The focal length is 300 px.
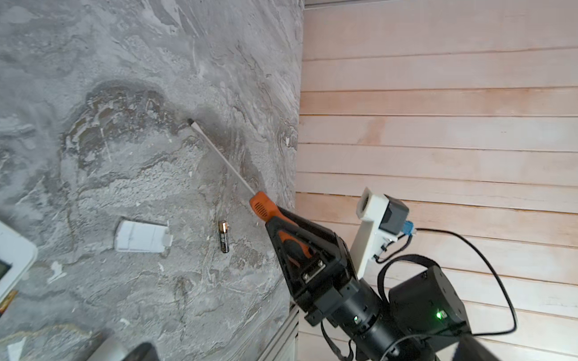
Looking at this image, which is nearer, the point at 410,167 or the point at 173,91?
the point at 173,91

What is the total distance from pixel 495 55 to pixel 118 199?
0.735m

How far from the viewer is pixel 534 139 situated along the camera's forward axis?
0.604m

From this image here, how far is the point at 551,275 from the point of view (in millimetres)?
604

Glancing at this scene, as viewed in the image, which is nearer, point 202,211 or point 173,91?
point 173,91

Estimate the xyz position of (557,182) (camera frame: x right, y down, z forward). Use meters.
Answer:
(0.562, 0.003, 0.594)

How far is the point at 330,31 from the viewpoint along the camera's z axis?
73.1 centimetres

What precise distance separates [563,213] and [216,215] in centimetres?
69.5

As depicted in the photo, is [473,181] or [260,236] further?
[473,181]

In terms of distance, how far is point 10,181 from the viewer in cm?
19.5

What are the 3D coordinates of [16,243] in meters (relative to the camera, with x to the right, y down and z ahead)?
(-0.161, 0.035, 0.186)

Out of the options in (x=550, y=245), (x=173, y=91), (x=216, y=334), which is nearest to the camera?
(x=173, y=91)

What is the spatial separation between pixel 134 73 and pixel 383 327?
0.344 m

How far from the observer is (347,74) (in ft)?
2.378

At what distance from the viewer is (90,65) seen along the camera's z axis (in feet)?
0.775

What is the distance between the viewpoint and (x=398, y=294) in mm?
326

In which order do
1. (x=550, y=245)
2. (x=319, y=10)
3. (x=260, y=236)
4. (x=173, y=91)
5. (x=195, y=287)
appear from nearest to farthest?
(x=173, y=91) < (x=195, y=287) < (x=260, y=236) < (x=550, y=245) < (x=319, y=10)

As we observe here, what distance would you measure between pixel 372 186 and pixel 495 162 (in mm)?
269

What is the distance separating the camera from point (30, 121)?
20.2cm

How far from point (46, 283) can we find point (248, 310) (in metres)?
0.340

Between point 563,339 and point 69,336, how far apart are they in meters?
0.857

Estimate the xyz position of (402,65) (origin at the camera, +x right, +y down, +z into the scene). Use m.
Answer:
(0.264, -0.248, 0.684)

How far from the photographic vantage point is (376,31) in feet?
2.289
